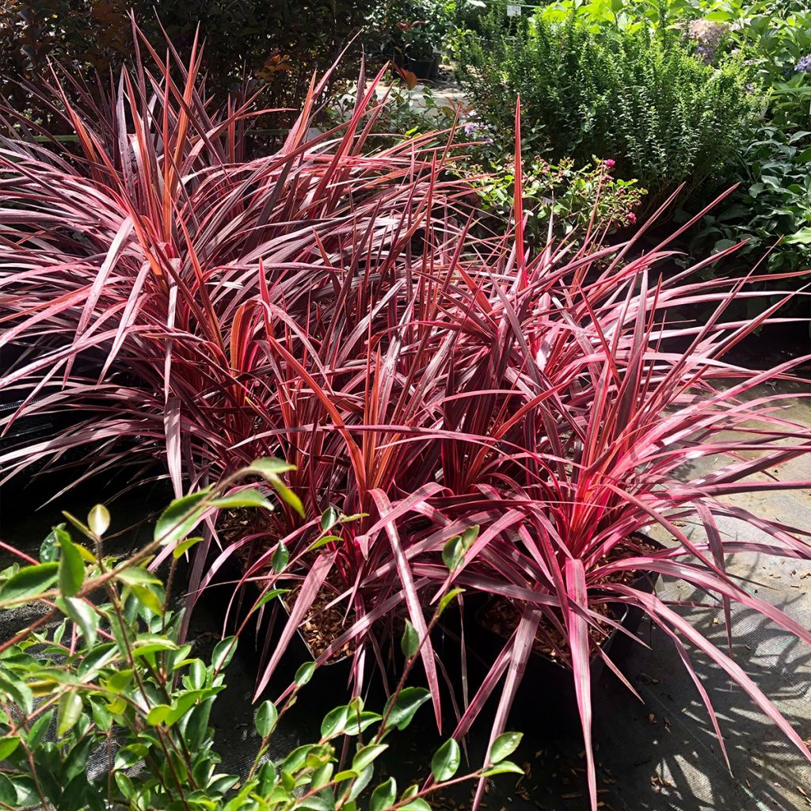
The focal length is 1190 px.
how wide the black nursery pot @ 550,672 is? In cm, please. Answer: 24.3
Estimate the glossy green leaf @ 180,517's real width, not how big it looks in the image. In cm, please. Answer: 2.6
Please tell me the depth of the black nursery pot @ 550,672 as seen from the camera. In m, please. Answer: 1.472
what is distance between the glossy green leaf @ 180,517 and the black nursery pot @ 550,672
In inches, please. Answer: 27.1
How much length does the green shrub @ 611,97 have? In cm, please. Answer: 71.6
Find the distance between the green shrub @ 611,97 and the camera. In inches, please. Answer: 110.9
